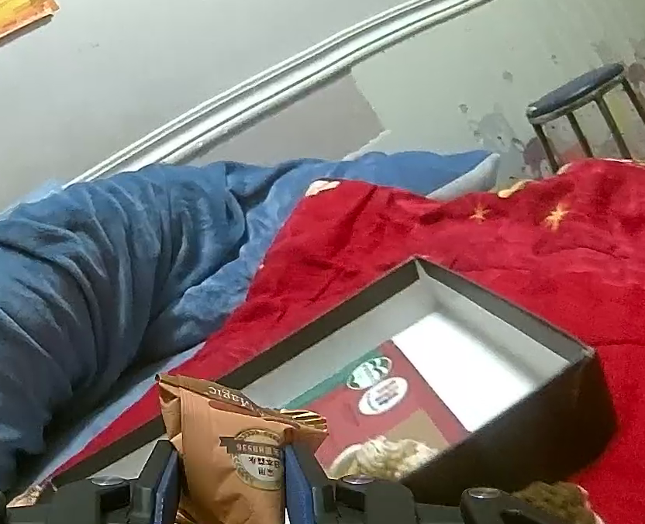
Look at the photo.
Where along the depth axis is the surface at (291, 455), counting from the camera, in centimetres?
12.3
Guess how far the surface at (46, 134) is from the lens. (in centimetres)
113.8
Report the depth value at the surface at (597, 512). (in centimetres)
16.5
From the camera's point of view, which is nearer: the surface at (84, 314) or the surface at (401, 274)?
surface at (401, 274)
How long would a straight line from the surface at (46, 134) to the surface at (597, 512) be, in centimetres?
124.6
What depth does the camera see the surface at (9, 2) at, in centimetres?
111.8
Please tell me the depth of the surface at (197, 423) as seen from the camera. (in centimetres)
13.6
